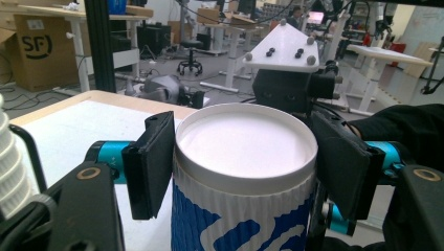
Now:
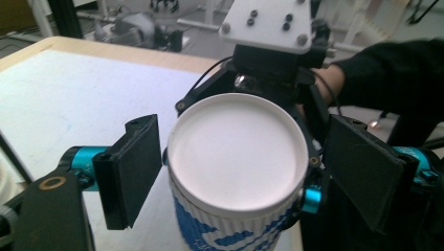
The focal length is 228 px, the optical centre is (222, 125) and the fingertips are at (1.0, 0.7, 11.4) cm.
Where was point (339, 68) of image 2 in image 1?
[355, 128]
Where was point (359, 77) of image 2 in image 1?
[376, 135]
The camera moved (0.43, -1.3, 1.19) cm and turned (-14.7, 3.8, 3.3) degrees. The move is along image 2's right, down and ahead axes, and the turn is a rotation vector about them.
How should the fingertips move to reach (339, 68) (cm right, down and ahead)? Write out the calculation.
In image 1: (355, 128)
Lens distortion: small
Without the rotation = (355, 128) rotated by (14.7, -3.8, -3.3) degrees = (338, 62)
Shift in y = 62 - 68 = -6 px, too small to triangulate
Estimated depth ≈ 26.9 cm
Right of the camera ≈ 14.0 cm
Down from the camera ≈ -6.8 cm
Offset = (right, down, depth) - fingertips = (14.0, -6.8, 26.9) - (1.0, 0.7, 11.4) = (13.0, -7.5, 15.5) cm
Is that point where the fingertips would close? no
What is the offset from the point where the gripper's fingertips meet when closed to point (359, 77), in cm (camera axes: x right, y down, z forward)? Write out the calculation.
In image 1: (376, 135)
Lens distortion: small
Without the rotation = (376, 135) rotated by (14.7, -3.8, -3.3) degrees = (357, 68)
Shift in y = 68 - 77 = -9 px, too small to triangulate
Estimated depth ≈ 27.1 cm
Right of the camera ≈ 16.5 cm
Down from the camera ≈ -5.7 cm
Offset = (right, down, depth) - fingertips = (16.5, -5.7, 27.1) - (1.0, 0.7, 11.4) = (15.5, -6.4, 15.7) cm
Is that point where the fingertips would close? no
